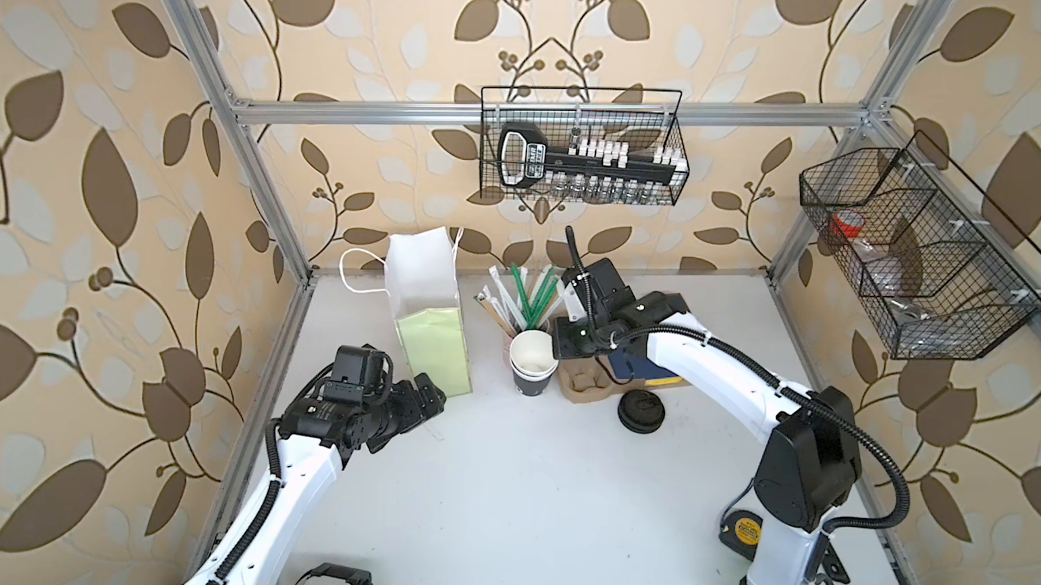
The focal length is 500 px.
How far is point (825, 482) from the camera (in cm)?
49.2
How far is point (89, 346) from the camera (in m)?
0.647
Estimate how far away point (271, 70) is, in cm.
89.1
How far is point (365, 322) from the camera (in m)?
0.816
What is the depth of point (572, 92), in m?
0.918
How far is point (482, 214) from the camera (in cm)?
112.2
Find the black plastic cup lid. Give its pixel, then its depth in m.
(640, 411), 0.963 m
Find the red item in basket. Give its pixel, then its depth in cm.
(844, 221), 87.8 cm
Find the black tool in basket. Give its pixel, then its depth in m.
(525, 160), 0.861 m
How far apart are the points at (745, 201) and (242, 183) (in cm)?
107.8
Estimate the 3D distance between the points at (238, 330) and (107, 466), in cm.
37.4
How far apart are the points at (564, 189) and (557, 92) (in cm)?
18.6
